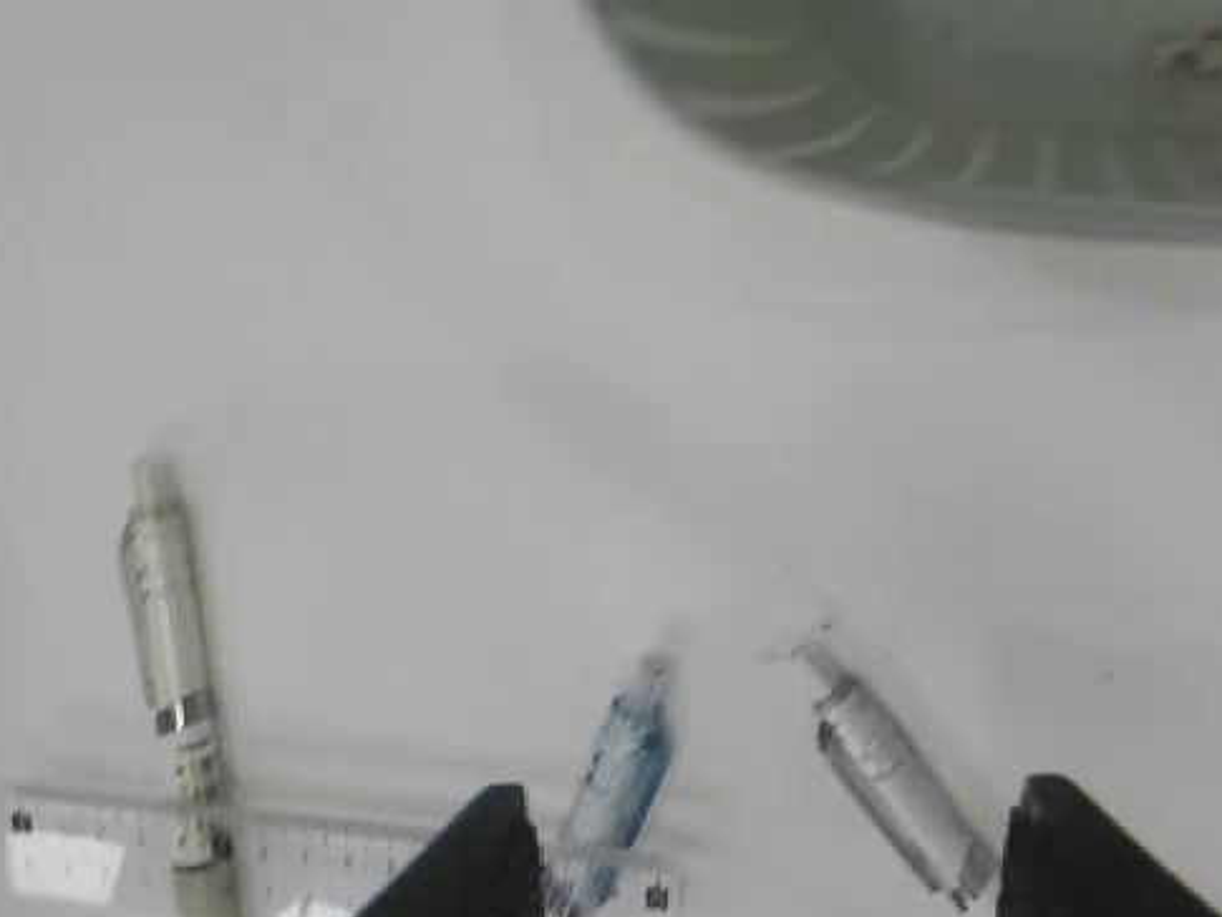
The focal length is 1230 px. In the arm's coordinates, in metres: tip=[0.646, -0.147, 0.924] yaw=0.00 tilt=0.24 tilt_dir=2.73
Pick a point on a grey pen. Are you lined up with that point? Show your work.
Grey pen: at (157, 540)
Where the gripper would land: (893, 476)
Error right in the picture ~ -0.156 m
Error up in the picture ~ -0.021 m
Picture right, in the arm's axes = (cos(yaw), sin(yaw)) = (cos(0.00), sin(0.00)) = (1.000, 0.000)
Picture up, in the arm's axes = (-sin(yaw), cos(yaw)) = (0.000, 1.000)
Move = error right * picture right + error up * picture up = -0.156 * (1.000, 0.000) + (-0.021) * (0.000, 1.000) = (-0.156, -0.021) m
Target = tip + move = (0.646, -0.147) + (-0.156, -0.021) = (0.490, -0.168) m
Length of the move = sqrt((-0.156)**2 + (-0.021)**2) = 0.157 m
Lined up (within 0.02 m)? 0.157 >= 0.02, so no
